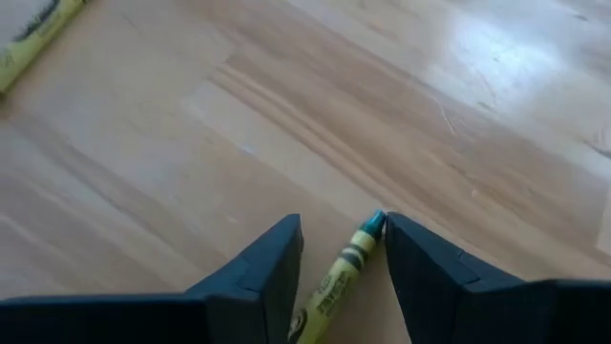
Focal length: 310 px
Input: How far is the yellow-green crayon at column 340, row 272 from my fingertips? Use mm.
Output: 18
